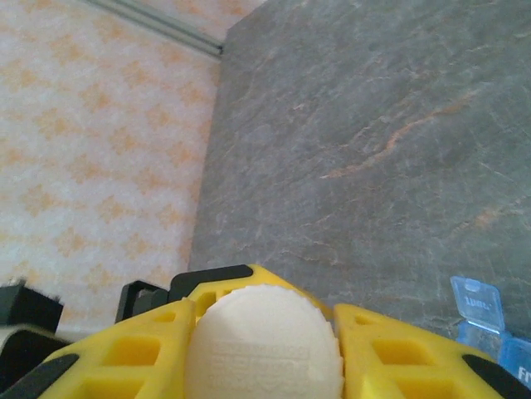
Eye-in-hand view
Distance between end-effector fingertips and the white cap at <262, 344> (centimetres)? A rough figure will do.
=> 2 cm.
